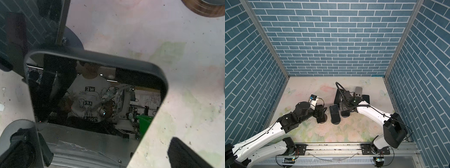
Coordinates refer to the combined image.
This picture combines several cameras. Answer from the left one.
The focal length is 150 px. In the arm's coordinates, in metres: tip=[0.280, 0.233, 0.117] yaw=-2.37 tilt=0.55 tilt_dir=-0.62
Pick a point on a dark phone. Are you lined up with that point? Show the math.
Dark phone: pixel (95, 98)
Spot straight below the gripper: (101, 108)
Offset right in the picture ≈ 0.003 m
Offset up in the picture ≈ 0.030 m
Picture right, in the arm's axes = (cos(yaw), sin(yaw)) = (cos(-2.37), sin(-2.37)) = (-0.717, -0.697)
Picture up, in the arm's axes = (-sin(yaw), cos(yaw)) = (0.697, -0.717)
Move = offset right × picture right + offset up × picture up = 0.003 × (-0.717, -0.697) + 0.030 × (0.697, -0.717) = (0.019, -0.024) m
Goal = tip + move = (0.280, 0.233) + (0.019, -0.024) = (0.299, 0.209) m
Length of the move = √(0.019² + (-0.024)²) = 0.031 m
Lined up (within 0.02 m)? 0.031 ≥ 0.02, so no
